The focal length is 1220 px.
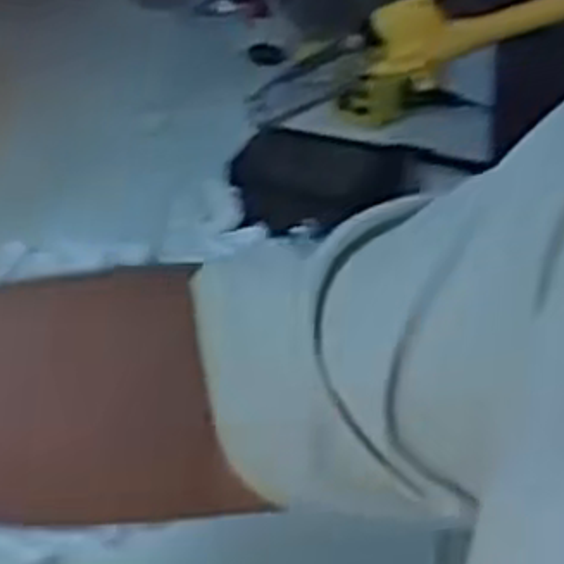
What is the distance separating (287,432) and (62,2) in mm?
596

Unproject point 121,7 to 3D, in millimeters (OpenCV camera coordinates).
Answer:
(-119, -201, 917)

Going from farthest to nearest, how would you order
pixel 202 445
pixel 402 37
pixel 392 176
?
1. pixel 392 176
2. pixel 402 37
3. pixel 202 445

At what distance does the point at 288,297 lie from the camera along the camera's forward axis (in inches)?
16.05

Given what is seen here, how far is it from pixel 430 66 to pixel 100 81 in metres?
0.26

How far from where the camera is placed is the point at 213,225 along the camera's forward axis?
79.1 cm

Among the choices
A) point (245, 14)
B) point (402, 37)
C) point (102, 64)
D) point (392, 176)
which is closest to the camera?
point (402, 37)

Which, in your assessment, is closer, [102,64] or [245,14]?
[102,64]

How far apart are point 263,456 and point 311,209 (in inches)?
14.96

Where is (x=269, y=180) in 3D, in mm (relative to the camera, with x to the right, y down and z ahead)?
(-8, -65, 799)

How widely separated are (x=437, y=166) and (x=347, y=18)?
181mm

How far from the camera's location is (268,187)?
31.34 inches

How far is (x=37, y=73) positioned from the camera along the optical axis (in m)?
0.87

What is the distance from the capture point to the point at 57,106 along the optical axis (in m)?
0.85

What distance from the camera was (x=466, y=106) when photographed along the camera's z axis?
884mm

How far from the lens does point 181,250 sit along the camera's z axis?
2.557 ft

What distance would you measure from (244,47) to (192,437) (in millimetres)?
583

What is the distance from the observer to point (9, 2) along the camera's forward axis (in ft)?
3.03

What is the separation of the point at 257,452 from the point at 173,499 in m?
0.05

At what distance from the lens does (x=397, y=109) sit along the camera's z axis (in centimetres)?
90.5

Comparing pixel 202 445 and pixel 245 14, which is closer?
pixel 202 445

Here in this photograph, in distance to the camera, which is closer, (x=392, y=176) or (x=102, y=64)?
(x=392, y=176)

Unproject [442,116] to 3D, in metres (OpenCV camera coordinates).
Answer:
(0.112, -0.115, 0.877)
